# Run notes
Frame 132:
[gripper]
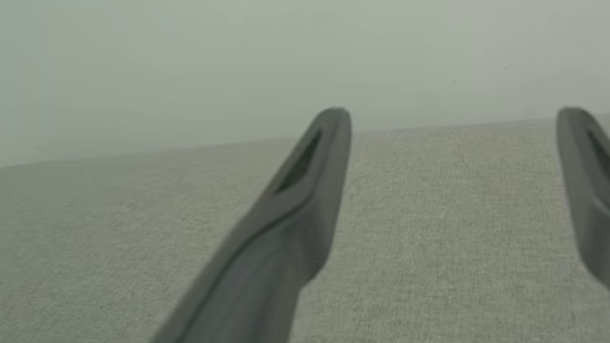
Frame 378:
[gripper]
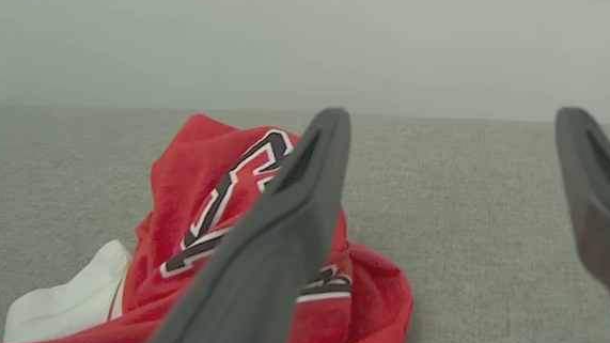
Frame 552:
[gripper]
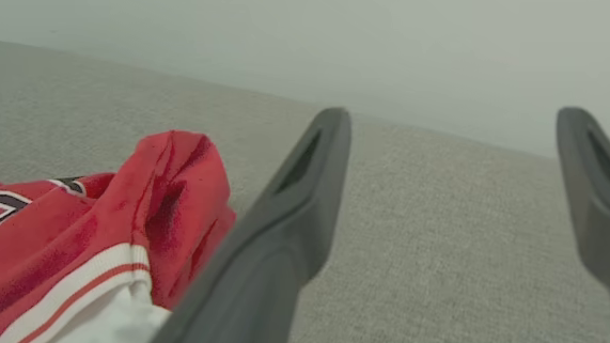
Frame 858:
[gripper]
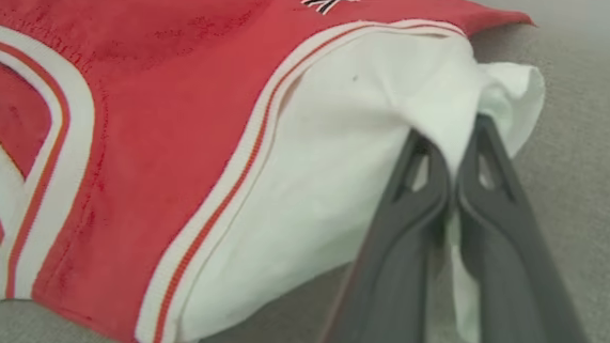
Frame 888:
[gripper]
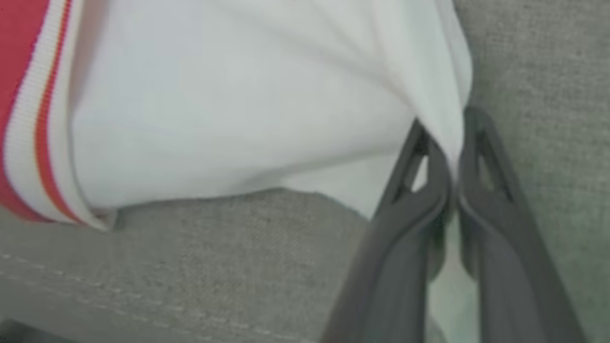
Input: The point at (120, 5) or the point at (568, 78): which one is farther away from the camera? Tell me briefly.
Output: The point at (120, 5) sits farther back.
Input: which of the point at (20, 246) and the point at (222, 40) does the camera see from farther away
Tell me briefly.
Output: It's the point at (20, 246).
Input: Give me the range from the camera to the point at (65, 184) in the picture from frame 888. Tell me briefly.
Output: Around 15.2 centimetres.
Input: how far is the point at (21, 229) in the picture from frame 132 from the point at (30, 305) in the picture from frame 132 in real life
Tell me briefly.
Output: Just about 13.1 centimetres.
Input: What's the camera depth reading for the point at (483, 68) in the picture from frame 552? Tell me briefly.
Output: About 59.2 centimetres.
